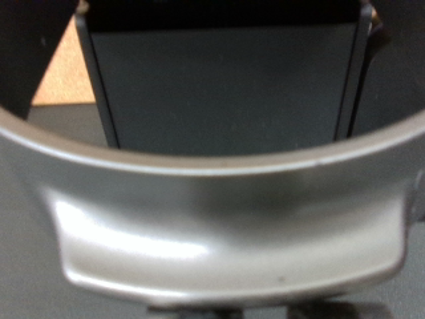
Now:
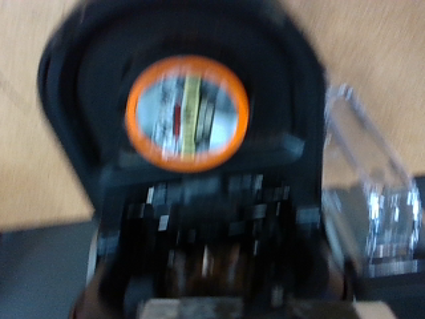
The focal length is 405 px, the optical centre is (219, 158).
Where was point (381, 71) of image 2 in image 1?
out of view
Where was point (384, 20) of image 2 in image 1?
out of view
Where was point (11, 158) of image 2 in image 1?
out of view
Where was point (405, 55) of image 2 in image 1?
out of view
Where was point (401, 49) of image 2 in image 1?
out of view
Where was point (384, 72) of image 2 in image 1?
out of view
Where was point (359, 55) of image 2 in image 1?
out of view
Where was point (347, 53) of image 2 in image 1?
out of view
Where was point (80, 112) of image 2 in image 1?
out of view
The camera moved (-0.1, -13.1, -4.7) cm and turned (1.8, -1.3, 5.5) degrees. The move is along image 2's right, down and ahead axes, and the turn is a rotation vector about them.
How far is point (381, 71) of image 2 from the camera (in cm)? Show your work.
Match in image 1: out of view, so can't triangulate
Estimated depth ≈ 47.4 cm
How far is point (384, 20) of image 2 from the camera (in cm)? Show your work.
Match in image 1: out of view, so can't triangulate
Estimated depth ≈ 43.6 cm
